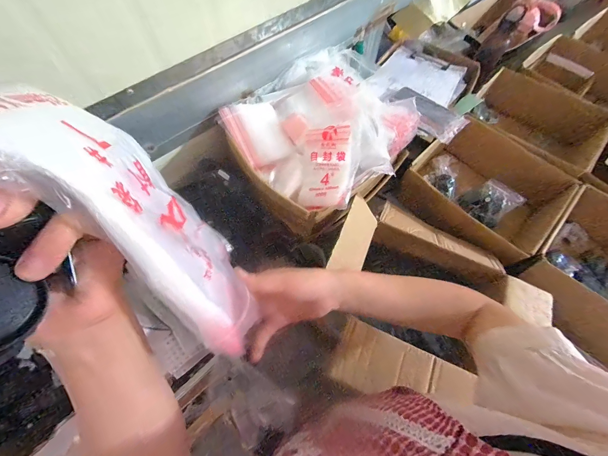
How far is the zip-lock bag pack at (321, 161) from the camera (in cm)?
46.8
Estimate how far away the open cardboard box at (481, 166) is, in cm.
65.5
